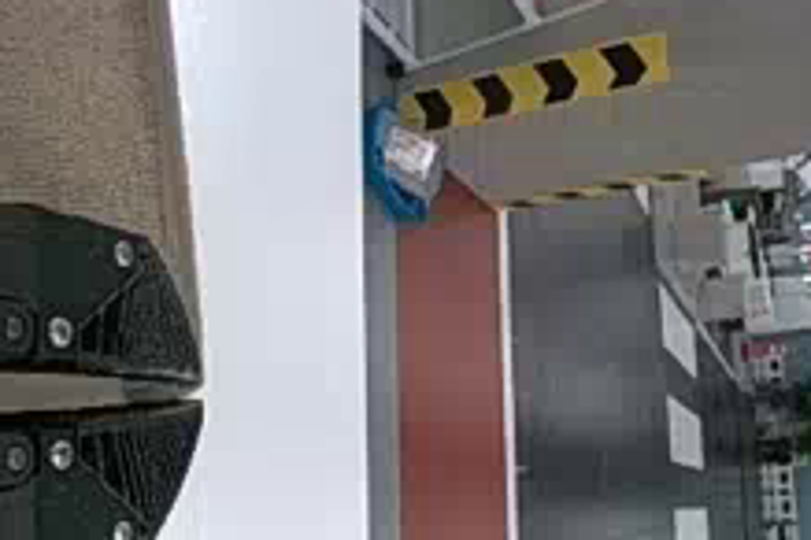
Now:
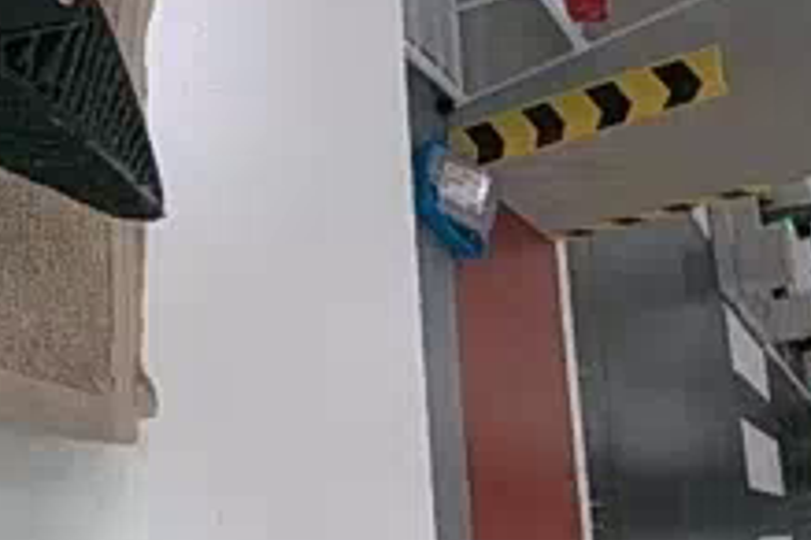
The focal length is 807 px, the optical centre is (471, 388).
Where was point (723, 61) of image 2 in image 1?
[668, 47]
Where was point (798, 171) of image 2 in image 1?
[736, 159]
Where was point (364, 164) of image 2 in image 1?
[321, 155]
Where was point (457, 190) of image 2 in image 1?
[403, 156]
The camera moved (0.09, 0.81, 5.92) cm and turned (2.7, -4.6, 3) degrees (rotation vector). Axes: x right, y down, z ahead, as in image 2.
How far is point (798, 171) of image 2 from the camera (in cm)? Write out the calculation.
Match in image 1: (736, 159)
Lens distortion: small
Without the rotation = (736, 159) rotated by (-2.7, 4.6, -3) degrees = (794, 178)
Shift in y = 178 - 171 = 7 px, too small to triangulate
Depth by eye: about 256.8 cm
